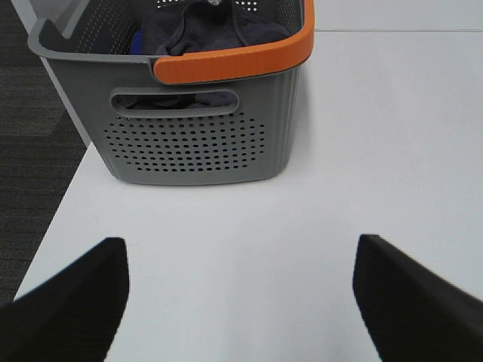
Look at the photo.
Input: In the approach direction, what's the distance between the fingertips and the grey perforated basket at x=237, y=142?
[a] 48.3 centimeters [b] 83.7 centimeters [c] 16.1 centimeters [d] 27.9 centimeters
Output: [d] 27.9 centimeters
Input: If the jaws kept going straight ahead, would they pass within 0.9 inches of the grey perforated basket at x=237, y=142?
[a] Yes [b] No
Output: [b] No
